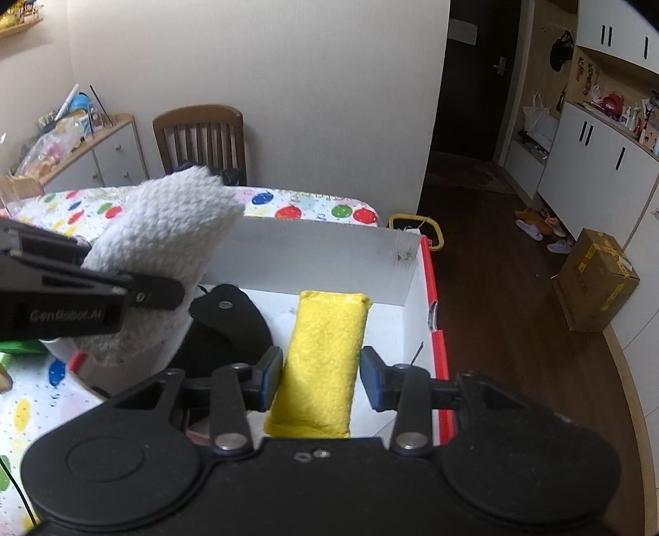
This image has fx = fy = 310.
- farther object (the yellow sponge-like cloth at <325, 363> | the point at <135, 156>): The point at <135, 156>
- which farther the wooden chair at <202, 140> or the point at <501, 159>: The point at <501, 159>
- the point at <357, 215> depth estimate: 494 mm
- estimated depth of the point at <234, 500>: 40 mm
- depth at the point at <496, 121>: 2220 mm
